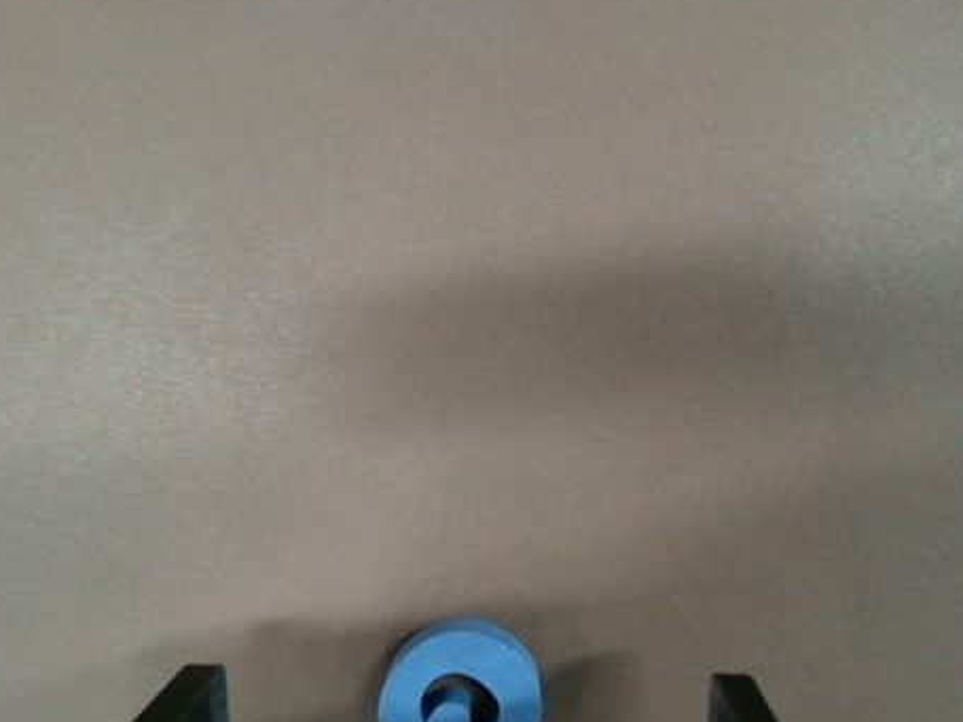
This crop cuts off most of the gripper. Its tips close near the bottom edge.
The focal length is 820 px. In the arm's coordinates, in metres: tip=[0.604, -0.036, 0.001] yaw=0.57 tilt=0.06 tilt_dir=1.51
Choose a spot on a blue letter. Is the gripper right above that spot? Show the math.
Blue letter: pixel (458, 701)
Spot straight below the gripper: (469, 711)
Gap right in the picture ≈ -0.002 m
Gap up in the picture ≈ 0.002 m
Picture right, in the arm's axes = (cos(yaw), sin(yaw)) = (cos(0.57), sin(0.57)) = (0.842, 0.540)
Picture up, in the arm's axes = (-sin(yaw), cos(yaw)) = (-0.540, 0.842)
Move = gap right × picture right + gap up × picture up = -0.002 × (0.842, 0.540) + 0.002 × (-0.540, 0.842) = (-0.003, 0.001) m
New position = tip + move = (0.604, -0.036) + (-0.003, 0.001) = (0.601, -0.035) m
Length of the move = √((-0.003)² + 0.001²) = 0.003 m
Lined up (within 0.02 m)? 0.003 < 0.02, so yes
